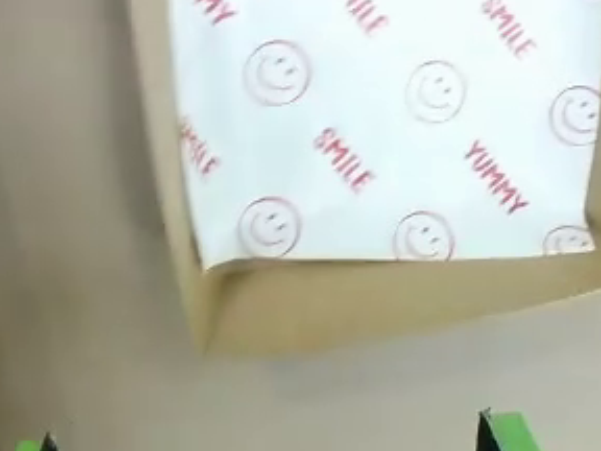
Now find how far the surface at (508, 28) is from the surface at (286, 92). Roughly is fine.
7 cm

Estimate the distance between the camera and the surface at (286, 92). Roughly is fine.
21 cm

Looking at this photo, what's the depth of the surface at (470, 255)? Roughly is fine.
22 cm

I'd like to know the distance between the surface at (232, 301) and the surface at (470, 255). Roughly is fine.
7 cm

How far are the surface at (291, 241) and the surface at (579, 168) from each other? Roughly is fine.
9 cm

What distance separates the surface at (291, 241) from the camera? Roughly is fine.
22 cm

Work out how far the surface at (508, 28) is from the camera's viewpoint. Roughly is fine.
21 cm

